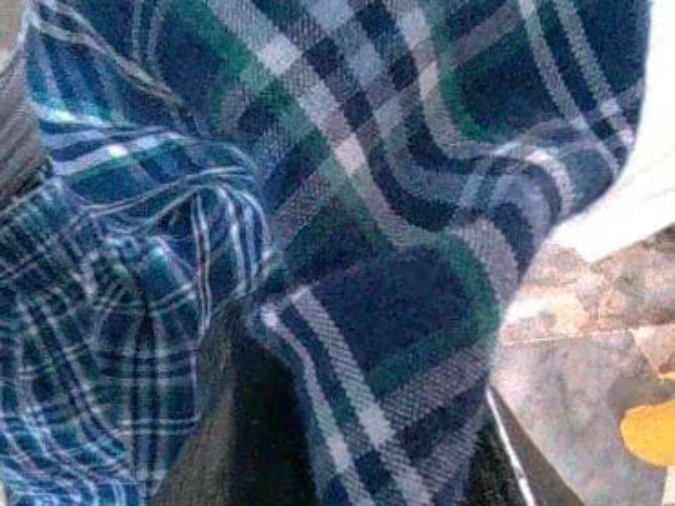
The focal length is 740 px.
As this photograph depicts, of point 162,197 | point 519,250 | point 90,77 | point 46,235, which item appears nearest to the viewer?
point 519,250

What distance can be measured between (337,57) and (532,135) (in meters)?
0.021

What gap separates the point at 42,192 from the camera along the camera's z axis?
16.1 cm

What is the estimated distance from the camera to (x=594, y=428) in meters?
0.945

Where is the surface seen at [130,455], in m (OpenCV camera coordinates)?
(-0.043, 0.042, 0.147)

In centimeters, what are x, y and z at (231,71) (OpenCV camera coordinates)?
(-1.0, -1.8, 7.2)

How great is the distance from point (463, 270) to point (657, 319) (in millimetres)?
1064

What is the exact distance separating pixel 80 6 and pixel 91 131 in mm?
24

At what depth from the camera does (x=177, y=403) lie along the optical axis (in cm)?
14.3

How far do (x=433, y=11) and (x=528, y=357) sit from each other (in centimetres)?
92.6

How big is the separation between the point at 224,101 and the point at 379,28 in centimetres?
1.7

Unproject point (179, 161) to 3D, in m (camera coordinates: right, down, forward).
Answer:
(-0.024, -0.014, 0.111)

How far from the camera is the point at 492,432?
0.062 metres

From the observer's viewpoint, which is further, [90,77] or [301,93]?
[90,77]

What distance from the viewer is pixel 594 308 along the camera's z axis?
1.010 meters

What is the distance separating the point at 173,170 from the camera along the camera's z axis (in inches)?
4.54

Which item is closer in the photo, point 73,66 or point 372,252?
point 372,252

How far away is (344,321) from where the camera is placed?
0.202 feet

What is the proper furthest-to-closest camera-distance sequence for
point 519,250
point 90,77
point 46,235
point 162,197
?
point 46,235, point 162,197, point 90,77, point 519,250

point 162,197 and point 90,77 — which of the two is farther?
point 162,197

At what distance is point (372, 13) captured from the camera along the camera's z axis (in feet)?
0.238

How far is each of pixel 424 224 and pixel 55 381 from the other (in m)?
0.120

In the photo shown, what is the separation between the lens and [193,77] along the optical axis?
0.247ft
